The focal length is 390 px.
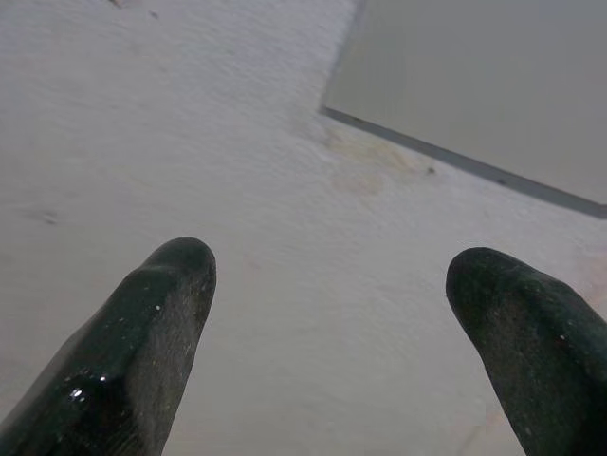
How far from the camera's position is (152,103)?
0.27m

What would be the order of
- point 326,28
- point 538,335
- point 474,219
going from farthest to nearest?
1. point 474,219
2. point 326,28
3. point 538,335

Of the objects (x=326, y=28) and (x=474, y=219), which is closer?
(x=326, y=28)

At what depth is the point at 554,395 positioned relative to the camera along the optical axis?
65mm

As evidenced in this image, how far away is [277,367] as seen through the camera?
39.8 cm

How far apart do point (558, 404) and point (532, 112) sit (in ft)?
0.80

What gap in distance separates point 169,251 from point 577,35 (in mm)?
269

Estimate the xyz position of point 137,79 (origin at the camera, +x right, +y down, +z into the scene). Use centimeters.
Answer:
(-11.7, -10.3, 26.3)

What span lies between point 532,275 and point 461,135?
21.0cm

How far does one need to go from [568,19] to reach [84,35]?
30.2 centimetres

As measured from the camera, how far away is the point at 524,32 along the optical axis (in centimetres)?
23.1

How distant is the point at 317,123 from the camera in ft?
0.88

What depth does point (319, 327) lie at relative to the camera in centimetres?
36.6

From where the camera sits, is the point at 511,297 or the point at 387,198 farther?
the point at 387,198

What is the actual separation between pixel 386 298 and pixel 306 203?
0.12m

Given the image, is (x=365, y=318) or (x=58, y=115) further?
(x=365, y=318)

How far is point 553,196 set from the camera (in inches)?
11.17

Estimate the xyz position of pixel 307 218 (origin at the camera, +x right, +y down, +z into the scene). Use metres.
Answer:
(0.000, -0.009, 0.308)

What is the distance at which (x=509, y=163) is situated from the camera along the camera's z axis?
0.27 meters

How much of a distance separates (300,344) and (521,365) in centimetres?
32.1

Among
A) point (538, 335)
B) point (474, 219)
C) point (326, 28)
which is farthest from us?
point (474, 219)

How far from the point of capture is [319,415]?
43.3cm

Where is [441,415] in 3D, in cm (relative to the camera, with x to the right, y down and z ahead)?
(14.6, 20.2, 41.9)
